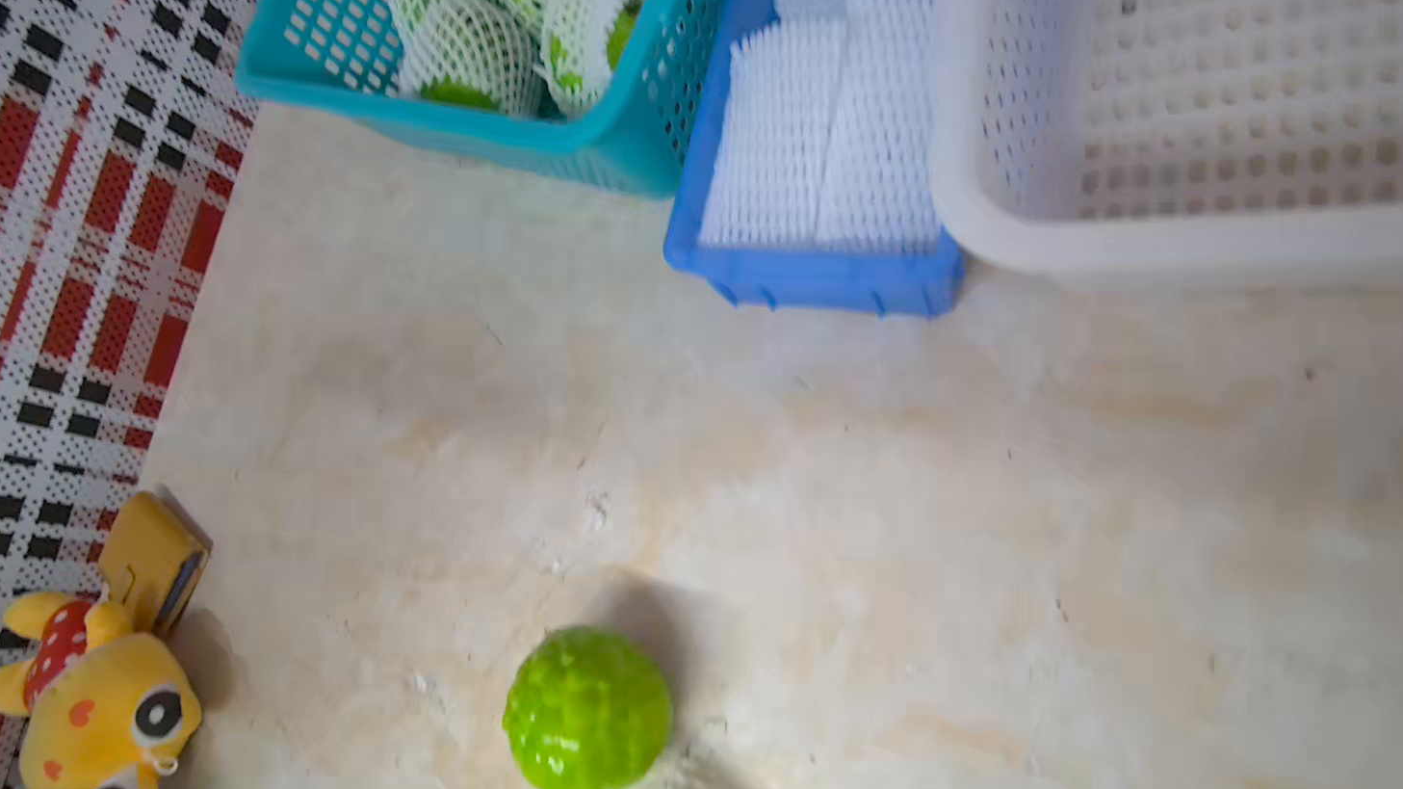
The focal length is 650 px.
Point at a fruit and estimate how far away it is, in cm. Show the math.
Location: (590, 697)
Endpoints: (525, 660), (644, 773)
Apparent span = √((644 - 525)² + (773 - 660)²) = 164 px
Real span ≈ 7.3 cm
Distance = focal length · real span / apparent span = 650 · 7.3 / 164 = 28.9 cm
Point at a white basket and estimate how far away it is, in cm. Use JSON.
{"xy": [1259, 95], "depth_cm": 26.3}
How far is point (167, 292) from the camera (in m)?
0.651
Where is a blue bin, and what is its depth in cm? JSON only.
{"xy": [879, 284], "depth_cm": 26.6}
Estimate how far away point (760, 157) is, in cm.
30.8
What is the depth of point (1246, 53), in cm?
26.7
